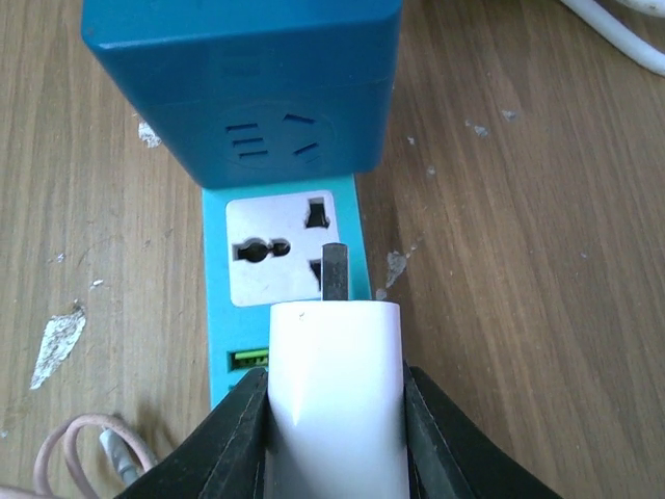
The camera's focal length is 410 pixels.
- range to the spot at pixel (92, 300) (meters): 0.149
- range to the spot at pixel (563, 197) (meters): 0.162
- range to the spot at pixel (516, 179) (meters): 0.164
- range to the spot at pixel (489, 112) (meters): 0.172
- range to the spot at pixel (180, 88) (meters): 0.081
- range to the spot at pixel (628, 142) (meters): 0.169
